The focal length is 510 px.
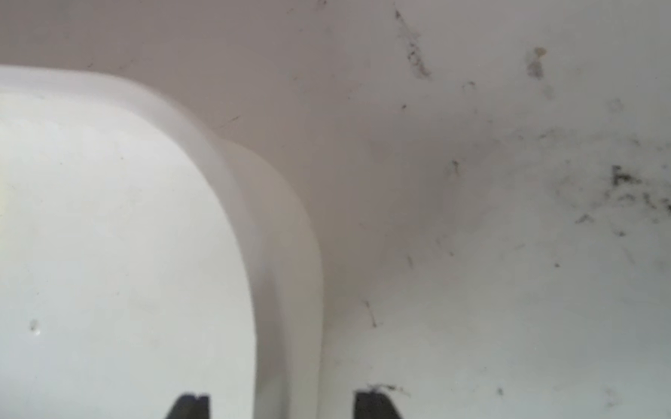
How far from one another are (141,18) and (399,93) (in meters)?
0.098

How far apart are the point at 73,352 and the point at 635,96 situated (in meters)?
0.193

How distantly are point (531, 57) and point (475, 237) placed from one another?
0.048 m

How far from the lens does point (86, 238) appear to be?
17.9cm

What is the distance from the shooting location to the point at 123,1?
17.3cm

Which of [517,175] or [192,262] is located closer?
[517,175]

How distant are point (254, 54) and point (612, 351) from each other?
4.92 inches

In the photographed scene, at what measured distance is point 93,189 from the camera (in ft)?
0.581

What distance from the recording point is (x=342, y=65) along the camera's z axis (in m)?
0.154

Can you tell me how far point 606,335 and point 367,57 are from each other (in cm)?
9.2

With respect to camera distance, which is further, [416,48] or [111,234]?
[111,234]

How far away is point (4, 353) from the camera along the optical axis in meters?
0.192

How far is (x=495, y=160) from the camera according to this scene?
0.145 m

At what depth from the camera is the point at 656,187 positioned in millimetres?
136

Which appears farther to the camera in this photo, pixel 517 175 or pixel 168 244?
pixel 168 244

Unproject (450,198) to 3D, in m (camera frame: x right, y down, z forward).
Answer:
(0.031, -0.004, 0.149)

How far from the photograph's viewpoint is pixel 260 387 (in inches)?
3.94

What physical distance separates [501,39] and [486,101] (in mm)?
16

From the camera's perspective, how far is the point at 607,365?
0.142 m

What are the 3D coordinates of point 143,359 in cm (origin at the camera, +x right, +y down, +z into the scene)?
(-6.7, 4.7, 17.6)

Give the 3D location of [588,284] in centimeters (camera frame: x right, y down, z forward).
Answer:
(6.3, 1.6, 14.2)
